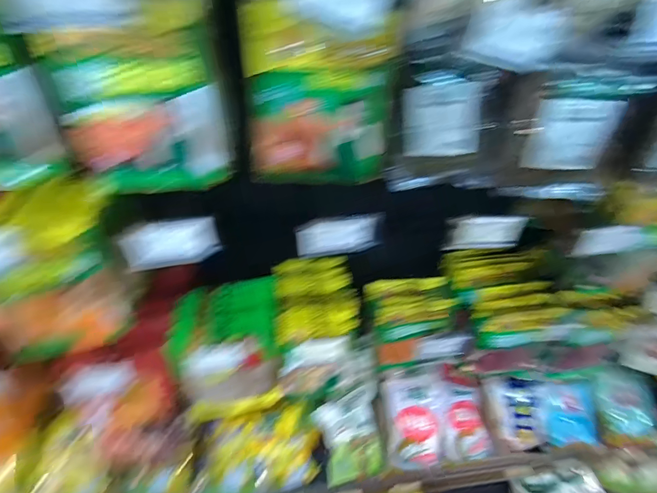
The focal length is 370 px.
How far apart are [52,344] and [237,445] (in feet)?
1.667

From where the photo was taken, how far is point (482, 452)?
92.0 cm

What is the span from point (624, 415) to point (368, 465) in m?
0.724

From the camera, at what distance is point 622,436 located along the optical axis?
37.99 inches

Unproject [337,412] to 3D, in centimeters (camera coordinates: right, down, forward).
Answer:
(2.6, 41.3, 92.7)

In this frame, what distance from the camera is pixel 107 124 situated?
15.76 inches

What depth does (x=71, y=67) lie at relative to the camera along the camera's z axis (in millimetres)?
371

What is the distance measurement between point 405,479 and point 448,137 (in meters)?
0.874

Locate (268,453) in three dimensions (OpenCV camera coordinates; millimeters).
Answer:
(-136, 482, 884)

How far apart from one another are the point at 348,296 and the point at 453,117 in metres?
0.391

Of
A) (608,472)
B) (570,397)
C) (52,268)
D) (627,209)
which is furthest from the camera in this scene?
(608,472)

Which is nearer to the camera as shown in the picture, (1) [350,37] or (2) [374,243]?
(1) [350,37]

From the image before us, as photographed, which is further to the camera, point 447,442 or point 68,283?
point 447,442

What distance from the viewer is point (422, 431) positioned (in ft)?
3.068

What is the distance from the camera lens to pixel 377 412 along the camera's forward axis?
3.205 feet

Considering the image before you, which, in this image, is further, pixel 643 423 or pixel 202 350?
pixel 643 423

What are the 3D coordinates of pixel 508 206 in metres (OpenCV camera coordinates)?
(0.422, -0.093, 0.833)

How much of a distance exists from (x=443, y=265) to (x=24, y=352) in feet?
2.399

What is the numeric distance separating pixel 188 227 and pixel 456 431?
2.861ft

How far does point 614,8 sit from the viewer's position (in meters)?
0.347

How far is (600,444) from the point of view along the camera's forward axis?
0.960 metres

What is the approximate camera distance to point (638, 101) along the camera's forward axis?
0.441 metres

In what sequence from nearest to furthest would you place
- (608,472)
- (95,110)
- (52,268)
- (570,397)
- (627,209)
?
1. (95,110)
2. (52,268)
3. (627,209)
4. (570,397)
5. (608,472)
